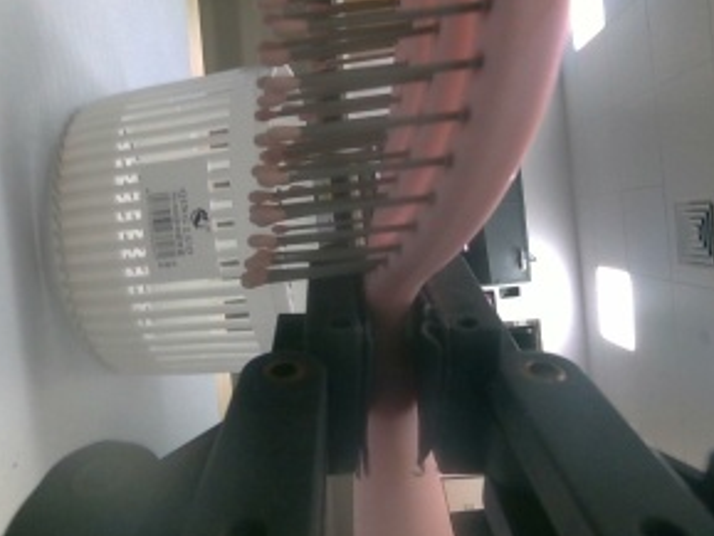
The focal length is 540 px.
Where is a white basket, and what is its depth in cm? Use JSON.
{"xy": [151, 184], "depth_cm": 22.4}
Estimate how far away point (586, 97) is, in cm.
387.5
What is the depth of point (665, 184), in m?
3.161
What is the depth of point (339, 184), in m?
0.082
